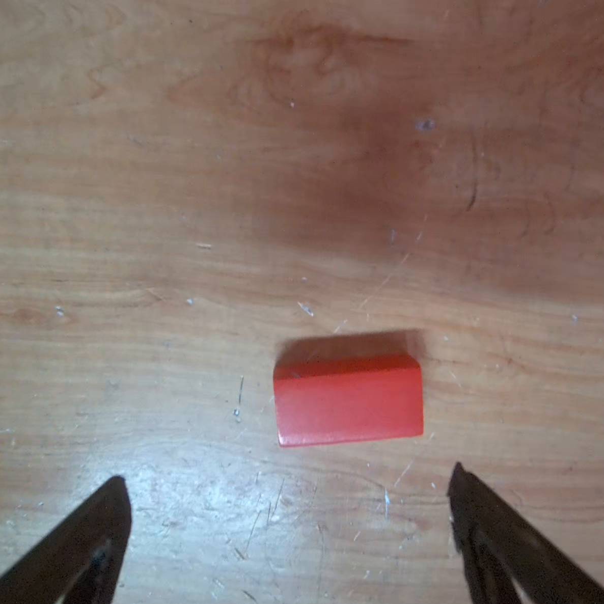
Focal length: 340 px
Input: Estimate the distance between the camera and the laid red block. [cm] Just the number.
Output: 14.3
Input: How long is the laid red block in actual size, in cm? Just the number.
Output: 6.1
